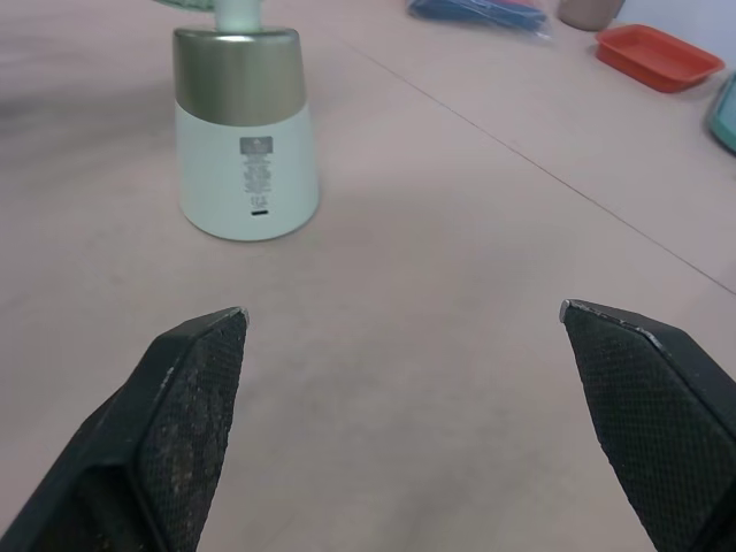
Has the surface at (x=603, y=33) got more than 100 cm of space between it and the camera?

no

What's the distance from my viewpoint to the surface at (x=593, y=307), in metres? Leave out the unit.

0.092

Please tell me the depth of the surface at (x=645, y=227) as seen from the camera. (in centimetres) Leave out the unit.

28.5

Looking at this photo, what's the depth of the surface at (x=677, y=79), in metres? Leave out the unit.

0.429

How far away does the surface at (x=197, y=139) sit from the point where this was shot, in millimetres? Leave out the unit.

211

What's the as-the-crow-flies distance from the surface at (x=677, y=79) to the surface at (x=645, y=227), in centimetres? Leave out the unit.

24.5

